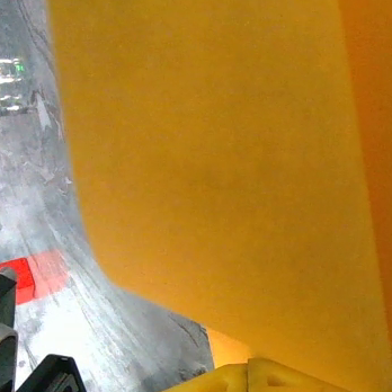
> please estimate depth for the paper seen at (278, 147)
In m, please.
Roughly 0.074 m.
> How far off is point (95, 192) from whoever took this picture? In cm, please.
Somewhere near 16.0 cm.
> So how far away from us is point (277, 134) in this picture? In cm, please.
Point (277, 134) sits about 7.4 cm away.
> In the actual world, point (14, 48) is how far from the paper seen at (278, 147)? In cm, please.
Close to 21.3 cm.
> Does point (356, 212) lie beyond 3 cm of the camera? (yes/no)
yes
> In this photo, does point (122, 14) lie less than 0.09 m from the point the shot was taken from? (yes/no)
no
